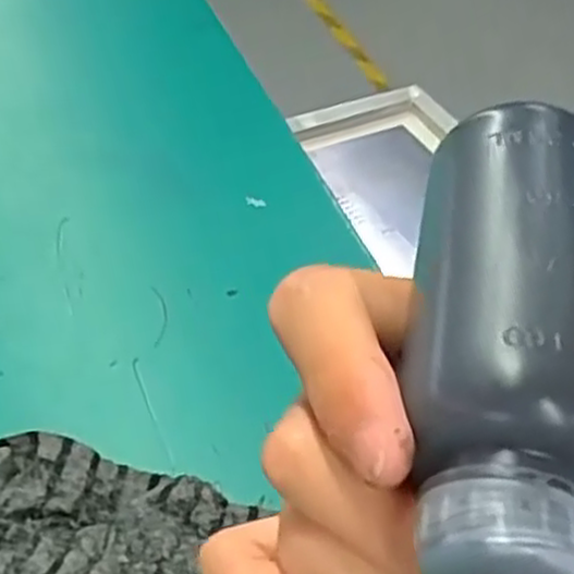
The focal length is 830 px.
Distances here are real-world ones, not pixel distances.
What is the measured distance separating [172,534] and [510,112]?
0.176 m

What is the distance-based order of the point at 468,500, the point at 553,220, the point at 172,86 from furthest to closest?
the point at 172,86, the point at 553,220, the point at 468,500

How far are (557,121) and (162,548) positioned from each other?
7.10 inches

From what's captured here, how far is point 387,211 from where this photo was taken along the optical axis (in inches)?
38.21

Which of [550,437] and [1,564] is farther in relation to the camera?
[1,564]

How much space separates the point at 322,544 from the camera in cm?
16.4

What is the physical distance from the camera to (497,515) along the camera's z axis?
126 millimetres

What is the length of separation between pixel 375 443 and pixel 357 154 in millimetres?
952

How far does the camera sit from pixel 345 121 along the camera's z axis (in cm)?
108.5

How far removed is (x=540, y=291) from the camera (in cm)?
14.3

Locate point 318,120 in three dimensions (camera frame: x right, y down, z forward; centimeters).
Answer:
(4.2, -21.2, 107.2)

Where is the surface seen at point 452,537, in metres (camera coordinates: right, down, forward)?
(0.026, 0.040, 0.128)

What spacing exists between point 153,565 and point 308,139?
0.841 meters

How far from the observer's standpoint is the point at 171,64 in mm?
495

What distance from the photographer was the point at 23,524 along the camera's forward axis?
10.69 inches

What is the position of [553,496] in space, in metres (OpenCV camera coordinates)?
(0.042, 0.033, 0.128)

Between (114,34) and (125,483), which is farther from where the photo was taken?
(114,34)

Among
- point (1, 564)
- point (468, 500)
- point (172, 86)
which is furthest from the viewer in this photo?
point (172, 86)

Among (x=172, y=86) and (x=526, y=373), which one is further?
(x=172, y=86)

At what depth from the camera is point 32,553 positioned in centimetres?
26.7

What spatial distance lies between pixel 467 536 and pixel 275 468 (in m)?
0.047

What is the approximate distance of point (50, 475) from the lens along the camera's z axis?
27.8cm
